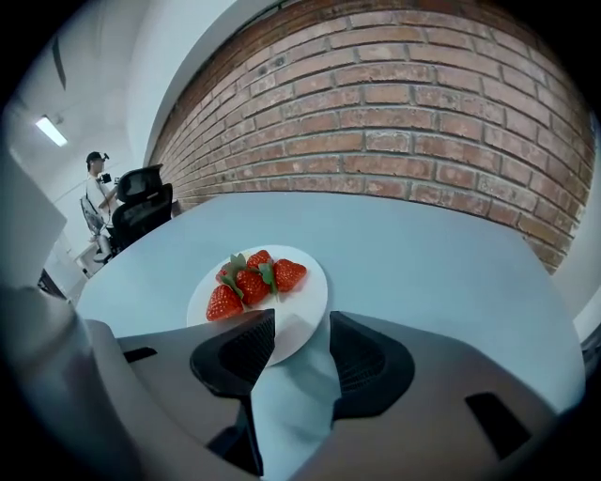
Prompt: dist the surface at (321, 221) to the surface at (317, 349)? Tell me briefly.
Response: Best guess: 8.6 inches.

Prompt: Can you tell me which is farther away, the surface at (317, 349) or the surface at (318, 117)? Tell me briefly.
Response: Farther: the surface at (318, 117)

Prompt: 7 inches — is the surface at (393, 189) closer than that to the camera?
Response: No

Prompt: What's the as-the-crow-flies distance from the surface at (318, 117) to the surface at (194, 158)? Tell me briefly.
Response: approx 33.4 inches

